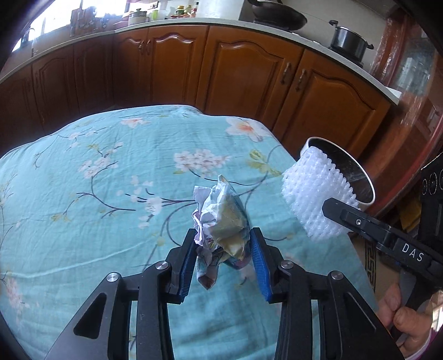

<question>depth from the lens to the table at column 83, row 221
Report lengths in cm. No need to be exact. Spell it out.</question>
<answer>Fifteen centimetres</answer>
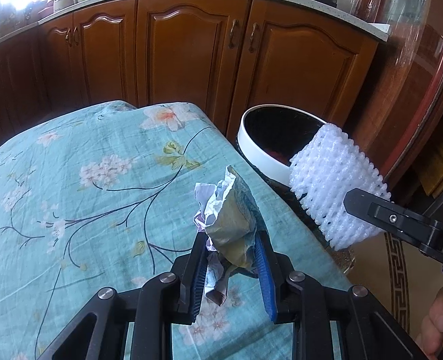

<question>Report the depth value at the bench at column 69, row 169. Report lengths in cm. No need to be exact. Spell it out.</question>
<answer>Twenty-four centimetres</answer>
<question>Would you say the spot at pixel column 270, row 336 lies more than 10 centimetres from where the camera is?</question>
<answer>Yes</answer>
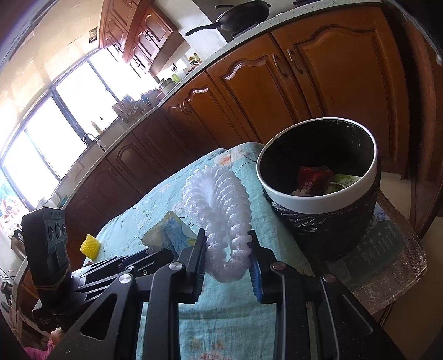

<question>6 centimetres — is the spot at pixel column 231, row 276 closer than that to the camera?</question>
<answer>No</answer>
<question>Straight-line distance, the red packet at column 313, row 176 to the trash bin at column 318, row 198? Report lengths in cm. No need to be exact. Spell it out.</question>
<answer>Thirteen centimetres</answer>
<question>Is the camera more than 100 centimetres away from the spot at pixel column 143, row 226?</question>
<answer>No</answer>
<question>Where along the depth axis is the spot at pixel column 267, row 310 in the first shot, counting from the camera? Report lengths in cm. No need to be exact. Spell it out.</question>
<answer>Thirteen centimetres</answer>
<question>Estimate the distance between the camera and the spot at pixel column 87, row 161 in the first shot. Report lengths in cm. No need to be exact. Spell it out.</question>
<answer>Twenty centimetres</answer>
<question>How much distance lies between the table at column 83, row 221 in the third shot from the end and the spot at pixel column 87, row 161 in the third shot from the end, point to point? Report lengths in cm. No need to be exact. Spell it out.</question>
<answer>Eleven centimetres</answer>
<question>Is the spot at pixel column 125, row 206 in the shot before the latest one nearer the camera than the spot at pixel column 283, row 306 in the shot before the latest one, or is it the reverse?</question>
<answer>The spot at pixel column 283, row 306 in the shot before the latest one</answer>
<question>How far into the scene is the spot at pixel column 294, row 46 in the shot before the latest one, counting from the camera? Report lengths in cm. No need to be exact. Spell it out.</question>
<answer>Fifty-six centimetres</answer>
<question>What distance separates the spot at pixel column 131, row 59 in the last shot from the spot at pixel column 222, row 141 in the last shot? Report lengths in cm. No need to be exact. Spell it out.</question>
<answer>One hundred sixty-four centimetres</answer>
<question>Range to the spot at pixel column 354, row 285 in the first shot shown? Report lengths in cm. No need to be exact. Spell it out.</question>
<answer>Fifteen centimetres</answer>
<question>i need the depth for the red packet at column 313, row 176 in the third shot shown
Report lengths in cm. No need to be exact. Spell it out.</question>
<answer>Twenty-eight centimetres</answer>
